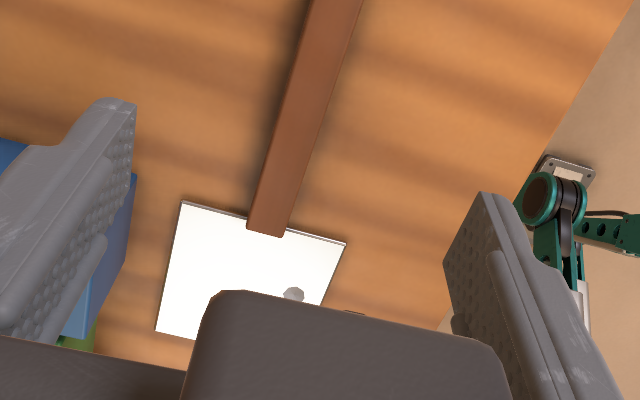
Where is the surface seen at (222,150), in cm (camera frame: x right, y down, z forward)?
(-5.2, -2.7, 30.0)

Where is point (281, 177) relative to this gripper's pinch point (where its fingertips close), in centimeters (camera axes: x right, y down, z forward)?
(-1.5, -0.9, 13.2)

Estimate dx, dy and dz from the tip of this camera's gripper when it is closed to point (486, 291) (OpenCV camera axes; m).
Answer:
(0.046, 0.026, -0.021)

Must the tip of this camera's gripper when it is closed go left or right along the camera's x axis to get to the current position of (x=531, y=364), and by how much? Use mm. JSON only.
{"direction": "right", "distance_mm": 45}

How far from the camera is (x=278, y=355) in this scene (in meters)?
0.050

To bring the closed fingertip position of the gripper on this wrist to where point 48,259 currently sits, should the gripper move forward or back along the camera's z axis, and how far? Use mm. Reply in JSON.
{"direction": "back", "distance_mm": 62}

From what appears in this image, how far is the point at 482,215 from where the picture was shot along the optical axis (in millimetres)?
149

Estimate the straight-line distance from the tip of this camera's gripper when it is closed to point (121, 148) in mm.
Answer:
50

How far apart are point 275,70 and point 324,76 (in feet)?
0.096

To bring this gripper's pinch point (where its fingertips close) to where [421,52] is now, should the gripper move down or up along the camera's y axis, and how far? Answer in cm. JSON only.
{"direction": "up", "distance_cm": 6.8}

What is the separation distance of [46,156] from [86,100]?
0.616 ft

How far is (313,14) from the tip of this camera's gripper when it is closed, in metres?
0.117

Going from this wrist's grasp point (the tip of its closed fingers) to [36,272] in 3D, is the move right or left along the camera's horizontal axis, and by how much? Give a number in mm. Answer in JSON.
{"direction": "left", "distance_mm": 42}

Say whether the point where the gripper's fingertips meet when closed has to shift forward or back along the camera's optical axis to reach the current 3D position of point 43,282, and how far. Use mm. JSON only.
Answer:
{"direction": "back", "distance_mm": 54}

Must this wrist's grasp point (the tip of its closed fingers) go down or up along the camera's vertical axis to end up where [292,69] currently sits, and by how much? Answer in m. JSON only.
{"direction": "up", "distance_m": 0.057}

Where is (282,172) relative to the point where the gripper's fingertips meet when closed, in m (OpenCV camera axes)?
(-0.014, -0.011, 0.130)

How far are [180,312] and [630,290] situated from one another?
1.309 m

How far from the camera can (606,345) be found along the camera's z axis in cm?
145.7

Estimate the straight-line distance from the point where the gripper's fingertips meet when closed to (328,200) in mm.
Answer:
158

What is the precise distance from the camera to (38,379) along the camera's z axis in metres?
0.065
